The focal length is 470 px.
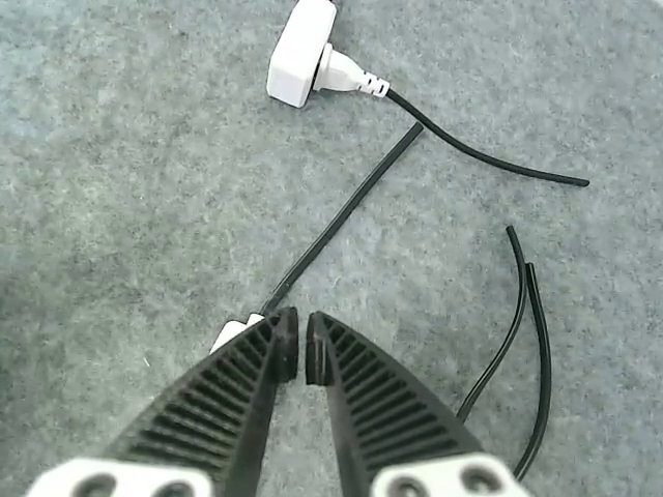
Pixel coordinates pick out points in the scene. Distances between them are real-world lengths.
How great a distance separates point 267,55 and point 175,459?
0.223 metres

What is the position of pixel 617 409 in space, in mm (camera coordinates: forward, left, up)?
(239, -141, -82)

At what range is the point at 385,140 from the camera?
0.829ft

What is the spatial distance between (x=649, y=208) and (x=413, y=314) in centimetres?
15.9

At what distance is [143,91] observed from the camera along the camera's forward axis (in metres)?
0.235

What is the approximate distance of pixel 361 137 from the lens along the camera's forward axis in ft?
0.821

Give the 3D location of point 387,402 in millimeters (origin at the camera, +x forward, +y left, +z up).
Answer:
(95, -9, -31)

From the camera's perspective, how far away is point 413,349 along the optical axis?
0.744 ft

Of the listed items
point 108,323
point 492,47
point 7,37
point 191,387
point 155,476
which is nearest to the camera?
point 155,476

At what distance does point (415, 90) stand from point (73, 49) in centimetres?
17.9

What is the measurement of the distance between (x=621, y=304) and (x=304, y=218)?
0.177 m

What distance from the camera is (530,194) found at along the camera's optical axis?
0.260 m

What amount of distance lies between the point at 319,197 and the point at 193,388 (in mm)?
154

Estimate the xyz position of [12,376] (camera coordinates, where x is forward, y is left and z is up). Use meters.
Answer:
(0.195, 0.137, -0.053)

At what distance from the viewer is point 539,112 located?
0.275 meters

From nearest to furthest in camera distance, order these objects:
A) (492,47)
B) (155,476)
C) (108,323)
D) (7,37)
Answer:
1. (155,476)
2. (108,323)
3. (7,37)
4. (492,47)

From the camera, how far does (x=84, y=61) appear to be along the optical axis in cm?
23.4

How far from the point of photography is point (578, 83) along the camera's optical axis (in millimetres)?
285

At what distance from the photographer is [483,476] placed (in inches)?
2.97

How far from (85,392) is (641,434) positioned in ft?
0.873

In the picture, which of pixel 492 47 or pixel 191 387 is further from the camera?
pixel 492 47

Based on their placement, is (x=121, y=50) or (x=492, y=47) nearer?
(x=121, y=50)
